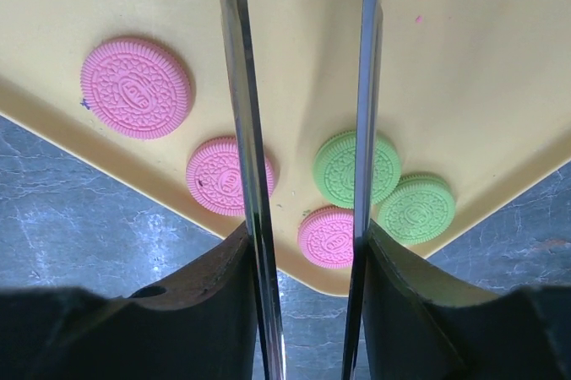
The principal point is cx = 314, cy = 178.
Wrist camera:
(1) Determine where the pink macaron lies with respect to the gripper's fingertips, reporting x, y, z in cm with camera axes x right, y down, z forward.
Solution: (0.9, 1.7, 6.2)
